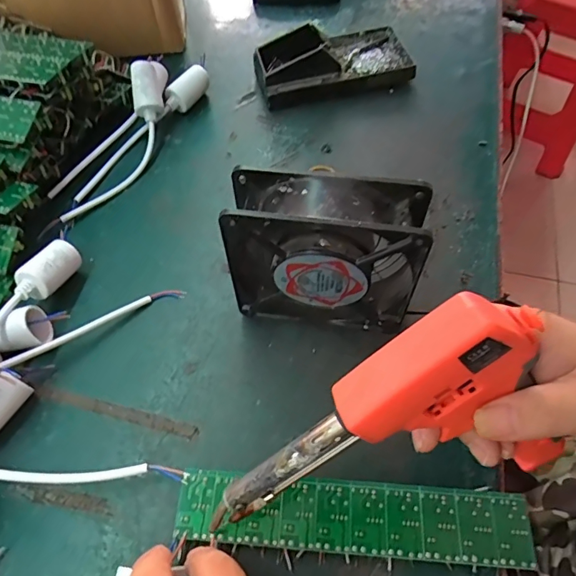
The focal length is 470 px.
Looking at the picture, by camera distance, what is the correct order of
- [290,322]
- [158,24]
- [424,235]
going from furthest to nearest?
1. [158,24]
2. [290,322]
3. [424,235]

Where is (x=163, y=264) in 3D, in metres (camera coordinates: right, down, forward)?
(-0.102, -0.019, 0.384)

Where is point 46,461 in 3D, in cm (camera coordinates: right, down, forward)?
(-15.8, 11.4, 30.7)

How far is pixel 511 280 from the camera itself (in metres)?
1.264

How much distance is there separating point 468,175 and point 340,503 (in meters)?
0.308

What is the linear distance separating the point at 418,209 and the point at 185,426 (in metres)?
0.208

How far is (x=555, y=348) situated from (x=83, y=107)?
1.432ft

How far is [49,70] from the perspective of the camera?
0.395 metres

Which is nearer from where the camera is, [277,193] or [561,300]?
[277,193]

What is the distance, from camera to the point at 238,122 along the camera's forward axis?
0.476 meters

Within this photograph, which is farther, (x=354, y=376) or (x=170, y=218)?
(x=170, y=218)

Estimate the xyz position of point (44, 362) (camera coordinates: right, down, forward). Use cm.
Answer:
(-17.9, 5.4, 34.3)

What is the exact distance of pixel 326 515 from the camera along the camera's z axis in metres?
0.273

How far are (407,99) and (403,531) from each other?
1.342 feet

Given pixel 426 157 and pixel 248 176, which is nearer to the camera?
pixel 248 176

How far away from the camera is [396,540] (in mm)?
266

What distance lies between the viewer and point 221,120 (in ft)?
1.571

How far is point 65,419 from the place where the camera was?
1.056ft

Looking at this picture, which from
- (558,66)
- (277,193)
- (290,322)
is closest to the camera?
(277,193)

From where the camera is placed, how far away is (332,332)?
35.4cm

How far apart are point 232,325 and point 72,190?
0.677 feet

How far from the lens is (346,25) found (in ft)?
1.818

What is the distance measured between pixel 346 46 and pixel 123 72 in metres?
0.244
